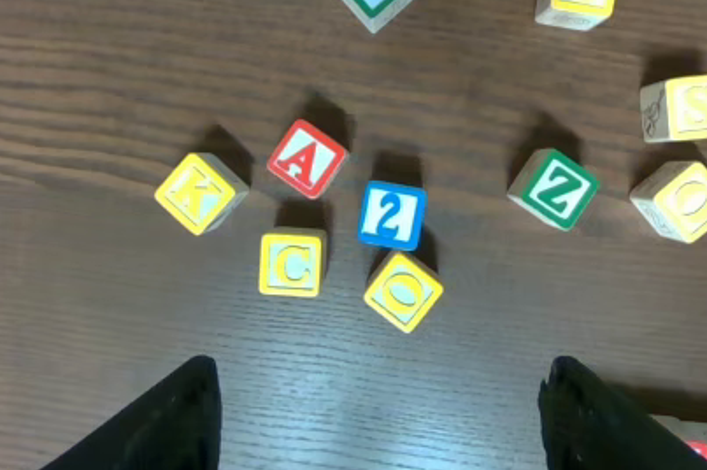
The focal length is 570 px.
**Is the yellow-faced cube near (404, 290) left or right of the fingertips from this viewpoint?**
Right

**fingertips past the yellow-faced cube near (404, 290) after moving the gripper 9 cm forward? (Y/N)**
N

